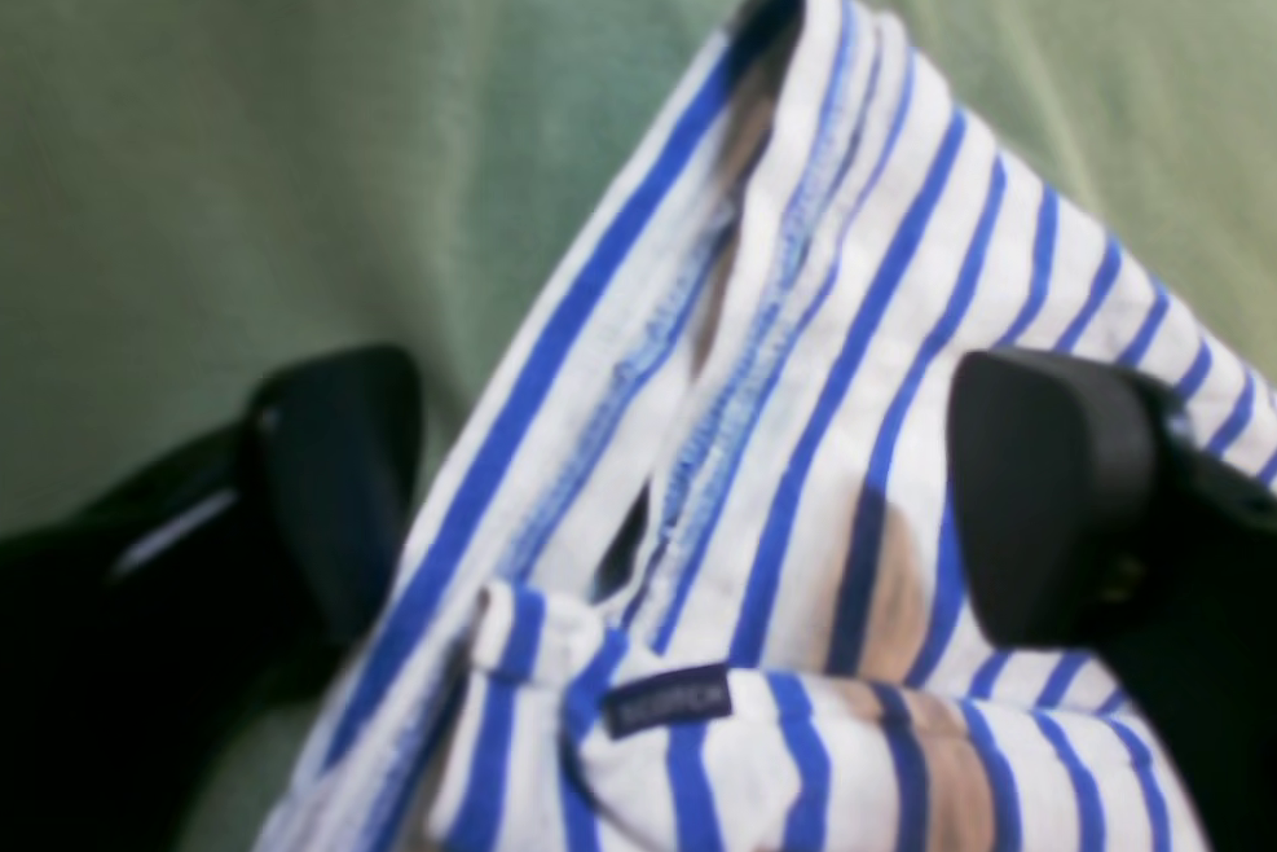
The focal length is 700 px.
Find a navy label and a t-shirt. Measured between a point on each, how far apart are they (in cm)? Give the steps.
Navy label: pixel (665, 701), depth ≈ 10.0 cm
T-shirt: pixel (831, 391), depth ≈ 12.6 cm
Difference in the image plane ≈ 5.4 cm
Depth difference = 12.6 - 10.0 = 2.6 cm
Total distance = √(difference in the image plane² + depth difference²) = √(5.4² + 2.6²) = 6.0 cm
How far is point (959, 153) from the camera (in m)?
0.127
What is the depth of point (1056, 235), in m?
0.138
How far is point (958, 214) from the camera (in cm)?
12.8
